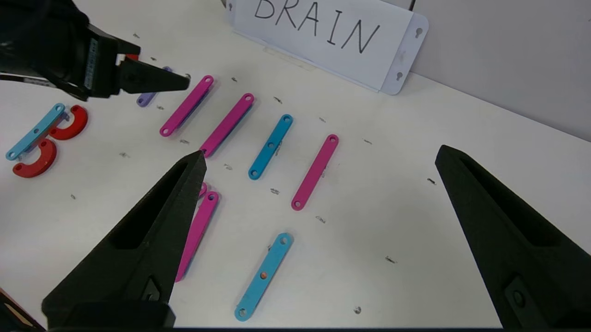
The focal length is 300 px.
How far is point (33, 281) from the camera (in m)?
0.414
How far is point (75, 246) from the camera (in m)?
0.427
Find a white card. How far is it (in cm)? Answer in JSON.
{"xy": [360, 26], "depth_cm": 44.7}
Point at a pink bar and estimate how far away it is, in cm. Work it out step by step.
Position in the image: (329, 146)
Endpoints: (294, 210), (335, 134)
Size in the image = sqrt((335 - 294)**2 + (210 - 134)**2) = 86 px
True size ~ 13.0 cm
Depth = focal length * true size / size in the image = 300 * 13.0 / 86 = 45.3 cm
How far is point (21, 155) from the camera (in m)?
0.484
